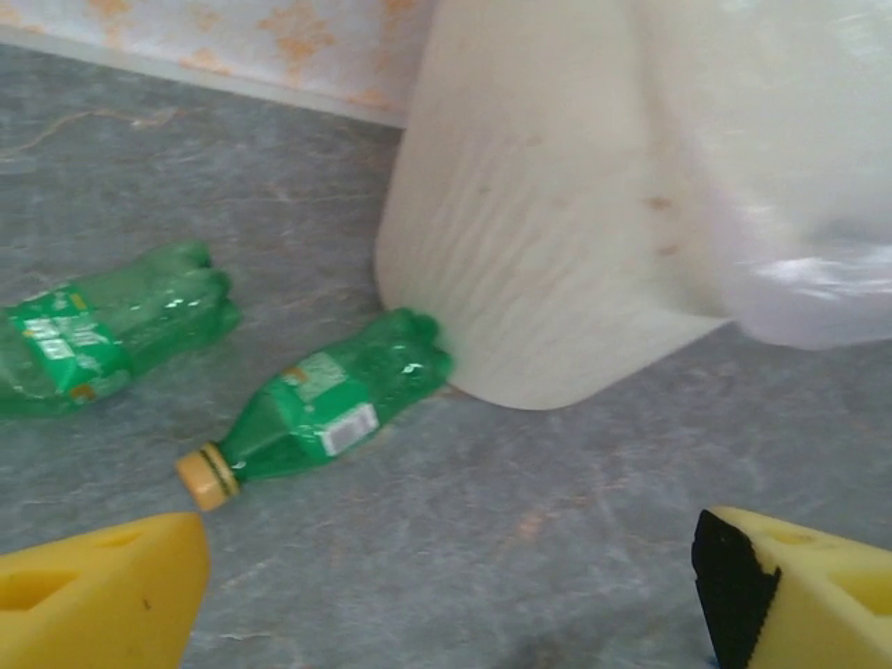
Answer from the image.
1. Planning a pinch grasp on the yellow-capped green bottle: how wide is it, in millimeters? A rough figure will do. Just the number.
54
2. What's the physical length of the yellow-capped green bottle, in millimeters? A rough figure will do. Just the number.
156
